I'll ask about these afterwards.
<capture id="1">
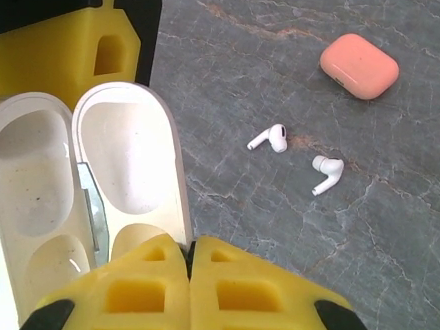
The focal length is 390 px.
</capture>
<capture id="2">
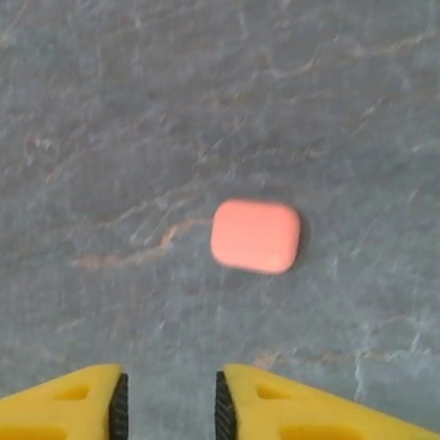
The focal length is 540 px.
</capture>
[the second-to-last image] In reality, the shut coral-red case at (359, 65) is 59 millimeters wide.
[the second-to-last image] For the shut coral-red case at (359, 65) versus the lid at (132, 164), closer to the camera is the lid.
